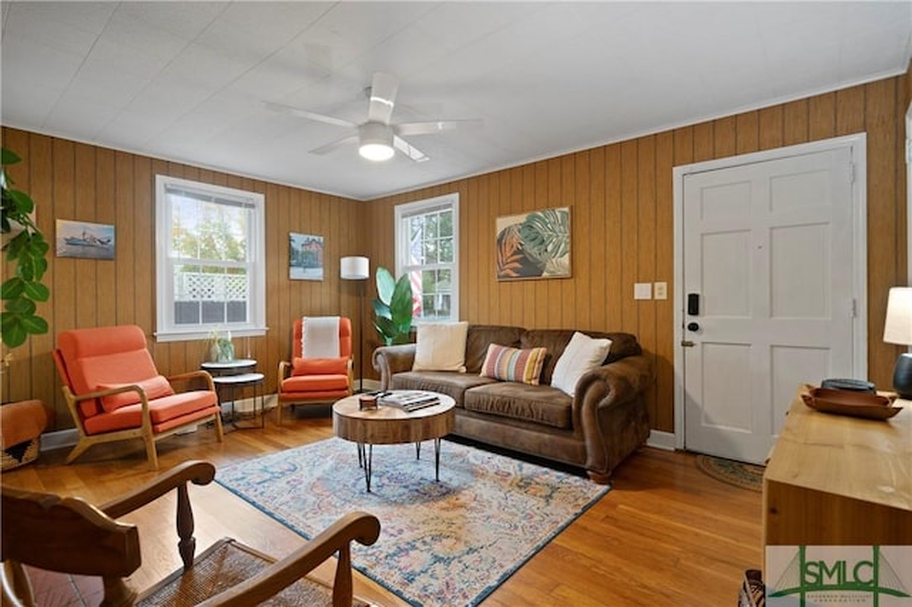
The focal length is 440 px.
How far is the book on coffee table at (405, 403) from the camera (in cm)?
284.6
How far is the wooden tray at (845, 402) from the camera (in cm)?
156.6
